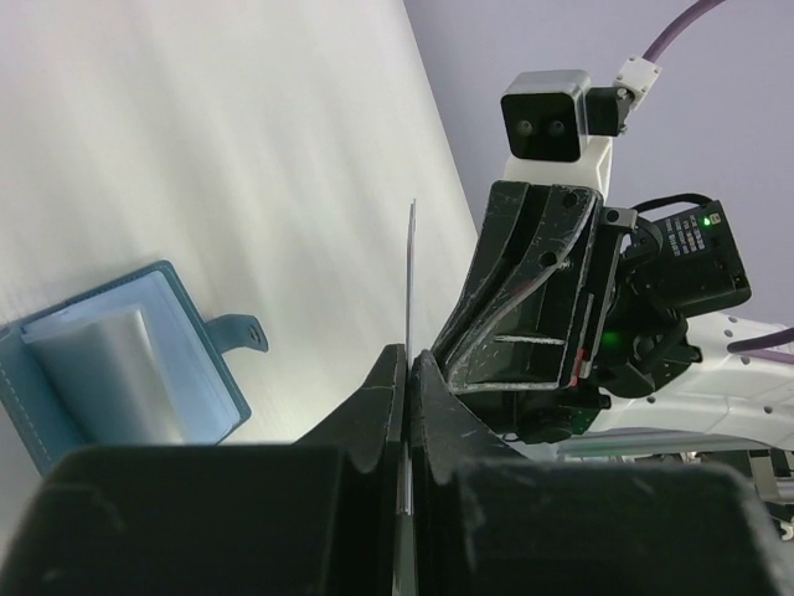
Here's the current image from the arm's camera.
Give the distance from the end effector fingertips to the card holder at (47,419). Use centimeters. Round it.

16 centimetres

